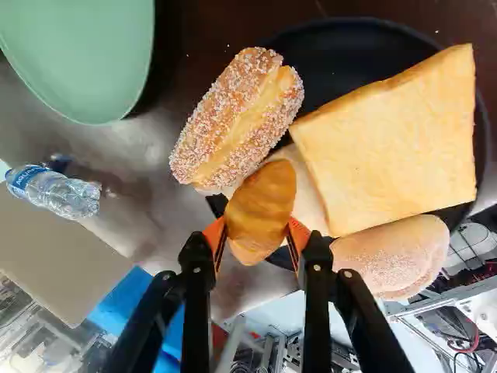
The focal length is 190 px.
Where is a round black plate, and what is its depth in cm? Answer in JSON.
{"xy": [334, 65], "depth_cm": 14.0}
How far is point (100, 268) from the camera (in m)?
0.60
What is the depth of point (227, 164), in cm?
14.1
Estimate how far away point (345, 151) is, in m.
0.14
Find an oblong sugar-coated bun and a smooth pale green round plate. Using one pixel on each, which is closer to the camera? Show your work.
Oblong sugar-coated bun: at (237, 116), depth ≈ 12.1 cm
Smooth pale green round plate: at (86, 54), depth ≈ 19.3 cm
Compare the depths: 12.1 < 19.3
Answer: oblong sugar-coated bun
